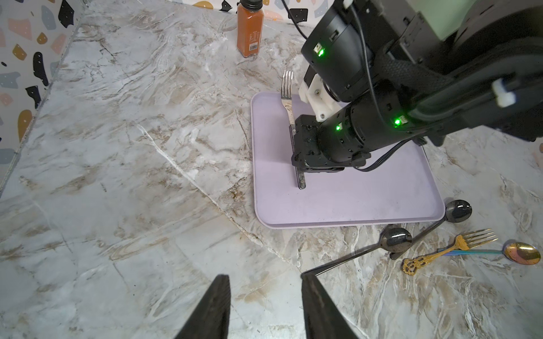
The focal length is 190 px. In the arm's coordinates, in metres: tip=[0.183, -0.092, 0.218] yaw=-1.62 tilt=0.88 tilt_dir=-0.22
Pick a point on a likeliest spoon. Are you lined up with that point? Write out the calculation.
Likeliest spoon: at (396, 239)
Where the gripper would land if lowered straight down: (242, 265)
Error right in the picture ≈ 0.256 m
Error up in the picture ≈ 0.035 m
Picture right, in the arm's axes = (cos(yaw), sin(yaw)) = (cos(-1.62), sin(-1.62)) = (-0.049, -0.999)
Picture up, in the arm's axes = (-sin(yaw), cos(yaw)) = (0.999, -0.049)
Move = error right × picture right + error up × picture up = 0.256 × (-0.049, -0.999) + 0.035 × (0.999, -0.049) = (0.022, -0.257) m
Goal = tip + move = (0.183, -0.092) + (0.022, -0.257) = (0.205, -0.349) m
Distance to move = √(0.022² + (-0.257)²) = 0.258 m
Lined up (within 0.02 m)? 0.258 ≥ 0.02, so no
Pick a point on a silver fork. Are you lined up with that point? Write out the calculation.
Silver fork: at (289, 93)
Where the gripper would land if lowered straight down: (242, 265)
Error right in the picture ≈ 0.084 m
Error up in the picture ≈ 0.310 m
Picture right, in the arm's axes = (cos(yaw), sin(yaw)) = (cos(-1.62), sin(-1.62)) = (-0.049, -0.999)
Picture up, in the arm's axes = (-sin(yaw), cos(yaw)) = (0.999, -0.049)
Move = error right × picture right + error up × picture up = 0.084 × (-0.049, -0.999) + 0.310 × (0.999, -0.049) = (0.306, -0.099) m
Goal = tip + move = (0.183, -0.092) + (0.306, -0.099) = (0.489, -0.191) m
Distance to move = √(0.306² + (-0.099)²) = 0.322 m
Lined up (within 0.02 m)? 0.322 ≥ 0.02, so no
